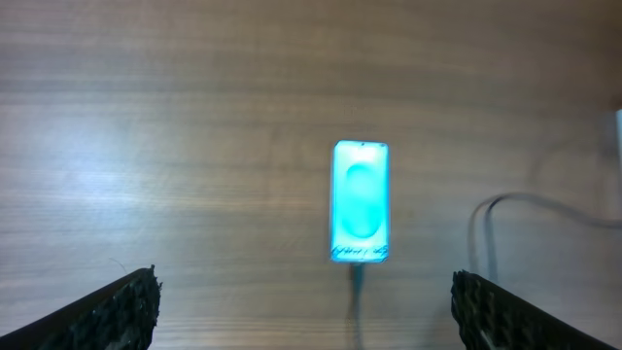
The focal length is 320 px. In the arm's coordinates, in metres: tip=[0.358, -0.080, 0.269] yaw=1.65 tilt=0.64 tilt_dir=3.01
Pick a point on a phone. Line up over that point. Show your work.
Phone: pixel (360, 195)
Where the gripper would land: (273, 242)
Offset right in the image ≈ 0.104 m
Offset up in the image ≈ 0.058 m
Image right, in the arm's axes = (cos(yaw), sin(yaw)) = (cos(1.65), sin(1.65)) = (-0.079, 0.997)
Image up, in the arm's axes = (-sin(yaw), cos(yaw)) = (-0.997, -0.079)
Move = offset right × image right + offset up × image up = 0.104 × (-0.079, 0.997) + 0.058 × (-0.997, -0.079) = (-0.066, 0.099) m
Goal = tip + move = (0.358, -0.080) + (-0.066, 0.099) = (0.292, 0.019) m
Distance to move = √((-0.066)² + 0.099²) = 0.119 m
Lined up to begin with (within 0.02 m)? 0.119 ≥ 0.02, so no
